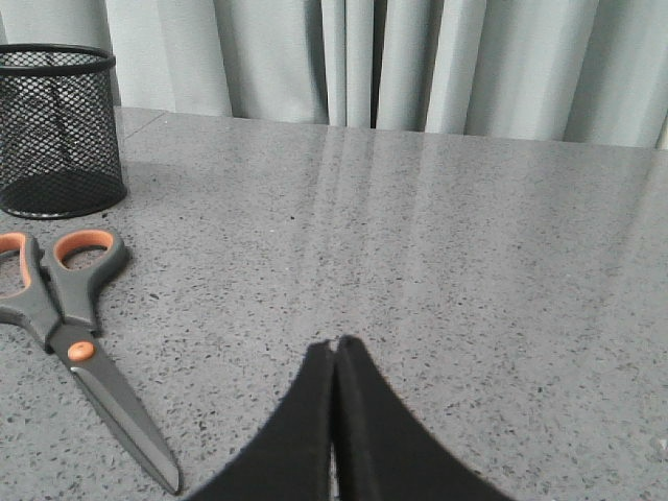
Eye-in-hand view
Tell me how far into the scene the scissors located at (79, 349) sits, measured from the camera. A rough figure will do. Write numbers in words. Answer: Twenty-two centimetres
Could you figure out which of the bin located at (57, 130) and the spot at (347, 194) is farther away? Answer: The spot at (347, 194)
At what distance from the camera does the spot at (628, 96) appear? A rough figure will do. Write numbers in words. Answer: Fifty-eight centimetres
